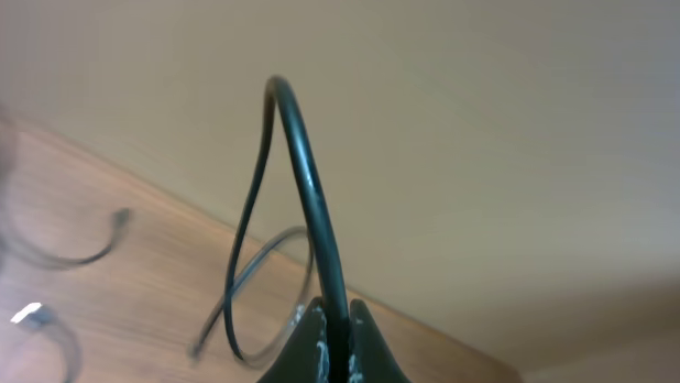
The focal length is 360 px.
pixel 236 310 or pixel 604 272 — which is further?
pixel 604 272

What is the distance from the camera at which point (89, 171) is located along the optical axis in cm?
59.4

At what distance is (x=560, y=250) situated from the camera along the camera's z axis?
2.154 ft

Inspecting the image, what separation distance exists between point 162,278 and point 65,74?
32.8 centimetres

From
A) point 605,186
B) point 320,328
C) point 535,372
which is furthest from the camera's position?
point 535,372

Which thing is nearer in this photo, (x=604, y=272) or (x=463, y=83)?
(x=463, y=83)

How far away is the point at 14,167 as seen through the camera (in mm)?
526

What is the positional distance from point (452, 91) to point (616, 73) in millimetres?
197

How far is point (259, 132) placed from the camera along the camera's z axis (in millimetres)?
536

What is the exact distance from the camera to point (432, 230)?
2.131 feet

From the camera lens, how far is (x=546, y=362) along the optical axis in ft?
3.16

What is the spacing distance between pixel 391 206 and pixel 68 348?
1.617 ft

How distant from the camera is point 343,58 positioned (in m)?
0.45

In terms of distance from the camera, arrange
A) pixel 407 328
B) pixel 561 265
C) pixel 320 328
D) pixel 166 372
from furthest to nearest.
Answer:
pixel 407 328, pixel 561 265, pixel 166 372, pixel 320 328

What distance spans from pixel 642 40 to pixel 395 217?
405 mm

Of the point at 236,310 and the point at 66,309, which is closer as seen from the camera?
the point at 66,309

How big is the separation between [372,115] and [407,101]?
0.168 feet

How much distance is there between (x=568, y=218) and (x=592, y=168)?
0.356ft

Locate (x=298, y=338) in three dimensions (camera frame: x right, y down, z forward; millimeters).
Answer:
(-8, 29, 69)

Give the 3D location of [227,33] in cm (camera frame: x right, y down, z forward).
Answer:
(-14.0, -19.6, 44.0)

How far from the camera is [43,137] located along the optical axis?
0.57 metres

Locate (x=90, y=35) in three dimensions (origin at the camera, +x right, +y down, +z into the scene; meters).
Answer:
(-0.322, -0.201, 0.457)

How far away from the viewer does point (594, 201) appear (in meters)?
0.57
